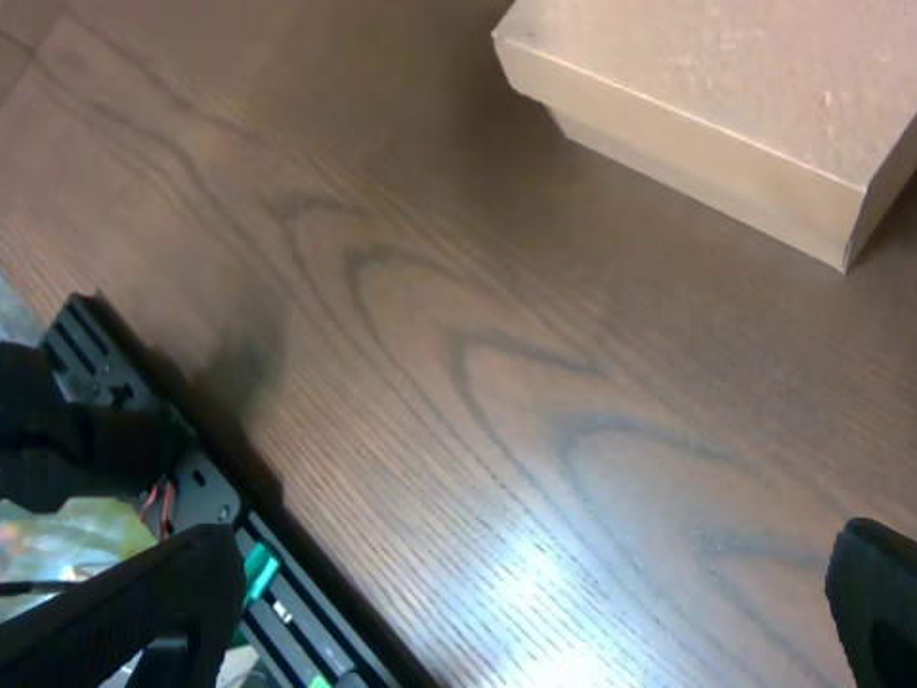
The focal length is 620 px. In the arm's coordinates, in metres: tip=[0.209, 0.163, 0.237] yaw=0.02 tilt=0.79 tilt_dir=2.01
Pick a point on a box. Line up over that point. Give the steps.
Box: at (776, 104)
Going straight down, the gripper lands at: (717, 533)
Offset right in the picture ≈ 0.046 m
Offset up in the picture ≈ 0.166 m
Picture right, in the arm's axes = (cos(yaw), sin(yaw)) = (cos(0.02), sin(0.02)) = (1.000, 0.020)
Picture up, in the arm's axes = (-sin(yaw), cos(yaw)) = (-0.020, 1.000)
Move = offset right × picture right + offset up × picture up = 0.046 × (1.000, 0.020) + 0.166 × (-0.020, 1.000) = (0.043, 0.167) m
New position = tip + move = (0.209, 0.163) + (0.043, 0.167) = (0.252, 0.330) m
Length of the move = √(0.043² + 0.167²) = 0.172 m
Already lined up (within 0.02 m)? 0.172 ≥ 0.02, so no
